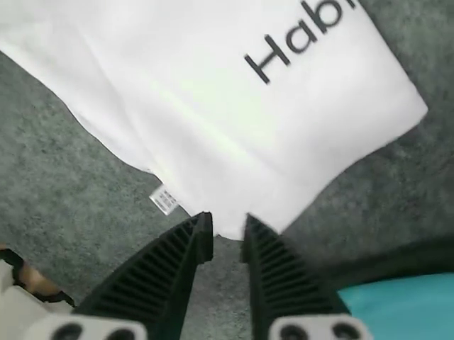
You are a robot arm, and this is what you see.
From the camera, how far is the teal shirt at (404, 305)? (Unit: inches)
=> 8.0 inches
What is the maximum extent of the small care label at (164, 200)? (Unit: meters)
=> 0.019 meters
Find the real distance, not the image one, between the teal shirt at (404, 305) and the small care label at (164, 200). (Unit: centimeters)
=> 16.8 centimeters
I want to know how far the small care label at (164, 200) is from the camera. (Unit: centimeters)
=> 21.4 centimeters
